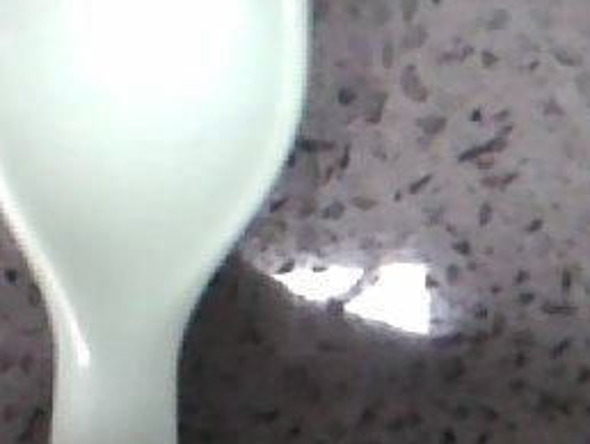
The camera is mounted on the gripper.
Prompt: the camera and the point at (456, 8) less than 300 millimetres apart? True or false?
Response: True.

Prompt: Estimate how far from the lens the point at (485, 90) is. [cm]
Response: The z-distance from the camera to the point at (485, 90) is 13.1 centimetres.

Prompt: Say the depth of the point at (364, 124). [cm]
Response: The point at (364, 124) lies at roughly 12.9 centimetres from the camera.

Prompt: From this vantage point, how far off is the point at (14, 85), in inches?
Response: The camera sees the point at (14, 85) at a depth of 4.3 inches.

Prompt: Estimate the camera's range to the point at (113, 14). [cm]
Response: The range from the camera to the point at (113, 14) is 11.0 centimetres.

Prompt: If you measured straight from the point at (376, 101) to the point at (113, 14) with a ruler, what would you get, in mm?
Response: The distance of the point at (376, 101) from the point at (113, 14) is about 33 millimetres.

